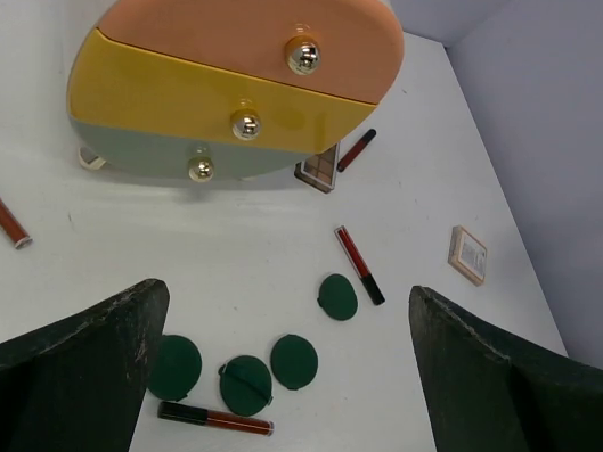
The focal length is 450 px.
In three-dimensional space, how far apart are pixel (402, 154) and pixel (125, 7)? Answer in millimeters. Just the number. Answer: 508
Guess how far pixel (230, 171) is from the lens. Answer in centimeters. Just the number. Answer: 42.2
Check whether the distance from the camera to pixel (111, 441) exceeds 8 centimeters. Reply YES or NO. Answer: YES
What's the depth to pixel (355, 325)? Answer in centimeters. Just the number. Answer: 50.4
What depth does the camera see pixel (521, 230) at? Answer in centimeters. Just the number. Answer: 84.3
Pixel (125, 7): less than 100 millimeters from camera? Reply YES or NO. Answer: NO
